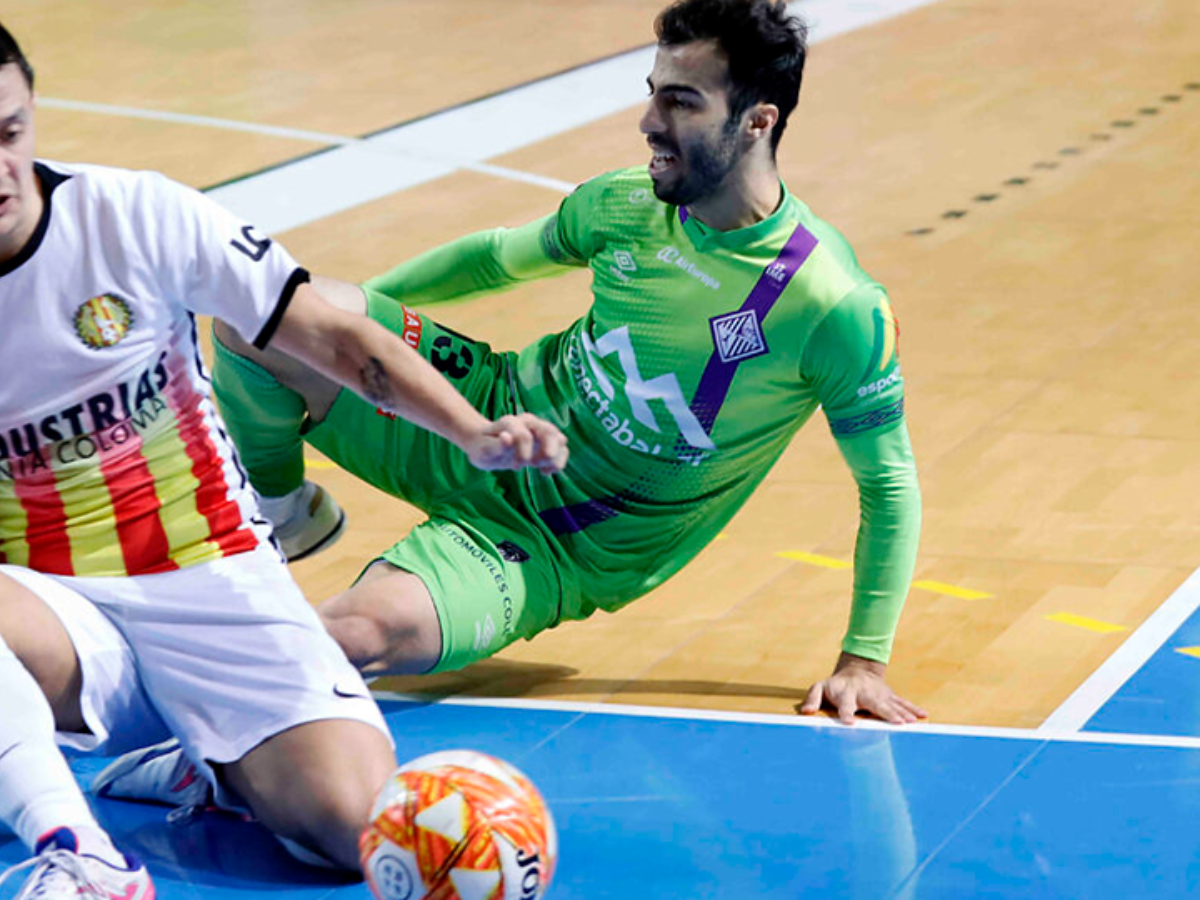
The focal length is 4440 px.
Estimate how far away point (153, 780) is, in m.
9.203
